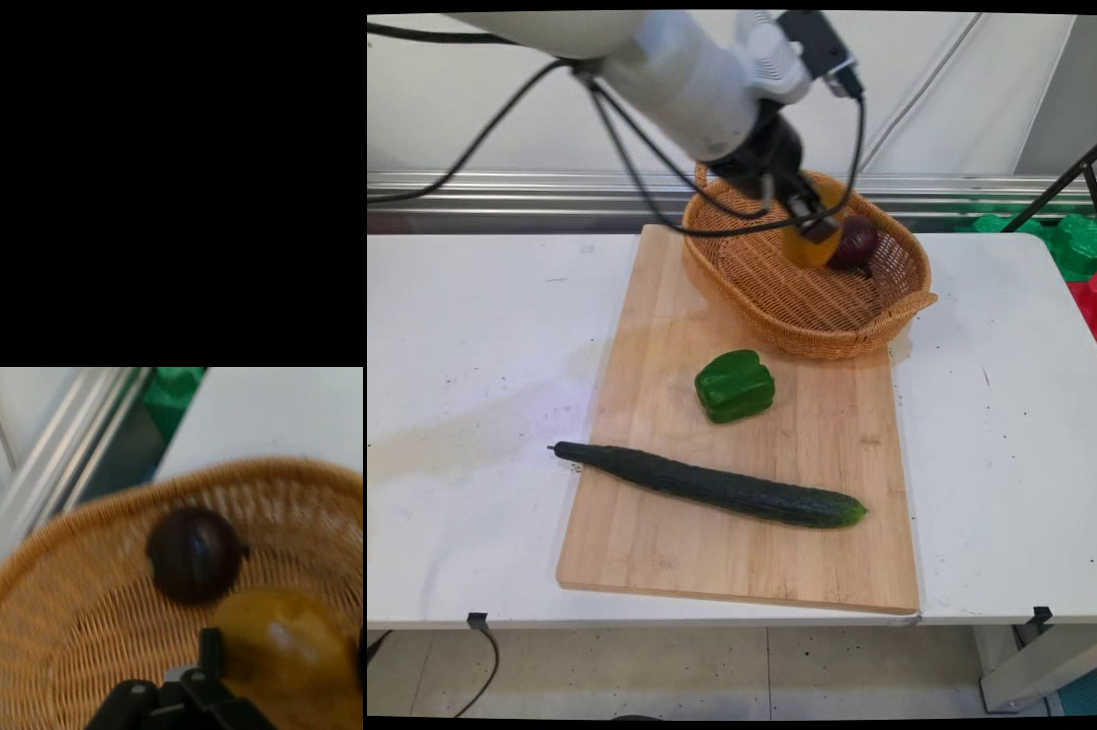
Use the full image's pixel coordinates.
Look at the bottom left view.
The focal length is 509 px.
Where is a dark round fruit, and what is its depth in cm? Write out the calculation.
Position in the image: (193, 555)
Edges: (157, 587), (229, 524)
Apparent size = sqrt((229 - 157)^2 + (587 - 524)^2) = 96 px
True size ≈ 7.2 cm
Distance from the camera = focal length * true size / apparent size = 509 * 7.2 / 96 = 38.2 cm
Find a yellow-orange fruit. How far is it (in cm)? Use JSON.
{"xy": [292, 647], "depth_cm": 16.7}
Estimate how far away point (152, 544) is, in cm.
37.9
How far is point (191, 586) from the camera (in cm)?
37.1
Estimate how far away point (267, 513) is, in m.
0.42
